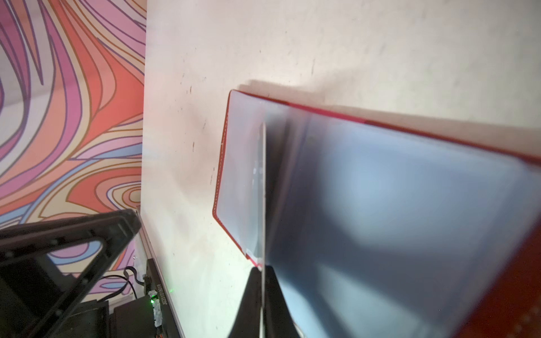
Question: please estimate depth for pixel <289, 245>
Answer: Measured from the camera, pixel <289, 245> is 108 millimeters away.

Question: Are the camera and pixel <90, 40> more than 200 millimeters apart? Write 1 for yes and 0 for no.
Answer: 1

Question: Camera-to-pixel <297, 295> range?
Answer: The depth of pixel <297, 295> is 105 millimeters.

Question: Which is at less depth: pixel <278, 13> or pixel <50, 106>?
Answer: The nearer to the camera, of pixel <278, 13> and pixel <50, 106>, is pixel <278, 13>.

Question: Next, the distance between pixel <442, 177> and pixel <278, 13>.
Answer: The distance of pixel <442, 177> from pixel <278, 13> is about 119 millimeters.

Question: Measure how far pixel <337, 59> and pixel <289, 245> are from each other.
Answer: The real-world distance between pixel <337, 59> and pixel <289, 245> is approximately 93 millimeters.

